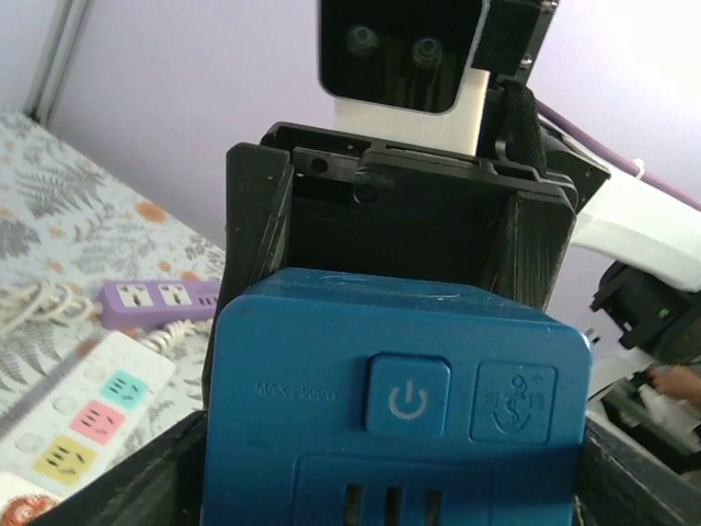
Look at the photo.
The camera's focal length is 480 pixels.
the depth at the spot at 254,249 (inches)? 5.0 in
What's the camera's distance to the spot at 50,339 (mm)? 494 mm
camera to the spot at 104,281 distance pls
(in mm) 590 mm
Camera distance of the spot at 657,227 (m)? 0.306 m
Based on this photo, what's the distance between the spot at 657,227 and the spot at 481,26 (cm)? 25.6 cm
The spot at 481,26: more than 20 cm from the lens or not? no
